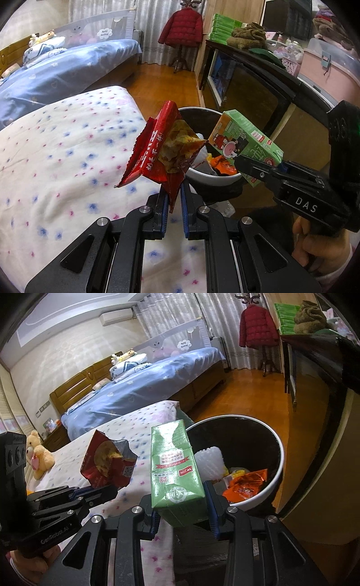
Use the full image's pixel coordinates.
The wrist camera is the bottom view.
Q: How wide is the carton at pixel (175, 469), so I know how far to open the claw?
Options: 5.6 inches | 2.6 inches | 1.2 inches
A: 1.2 inches
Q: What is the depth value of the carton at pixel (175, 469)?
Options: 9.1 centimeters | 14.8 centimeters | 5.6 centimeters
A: 9.1 centimeters
